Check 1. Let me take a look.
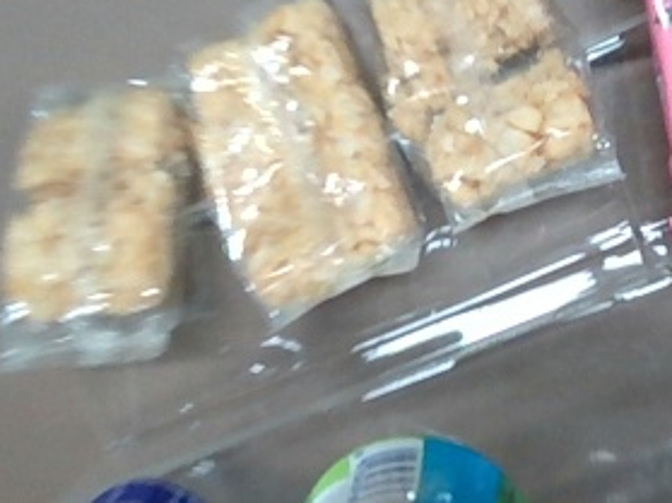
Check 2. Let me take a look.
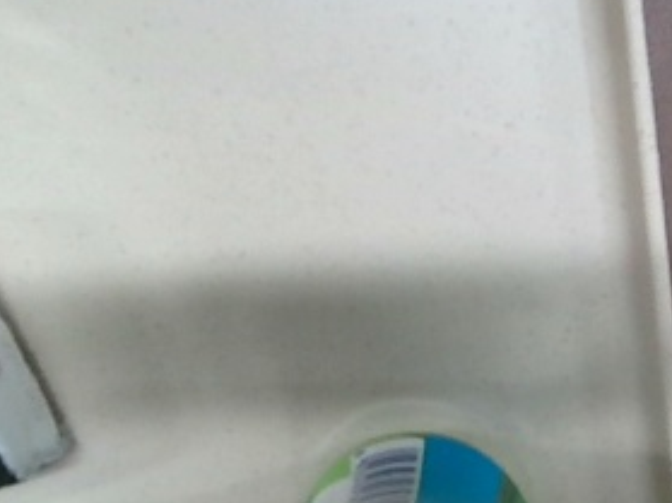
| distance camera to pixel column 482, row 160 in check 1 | 327 millimeters |
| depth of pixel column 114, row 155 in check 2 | 194 millimeters |
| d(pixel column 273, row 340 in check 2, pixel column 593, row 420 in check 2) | 69 millimeters |
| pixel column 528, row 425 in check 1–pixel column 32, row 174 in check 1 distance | 221 millimeters |
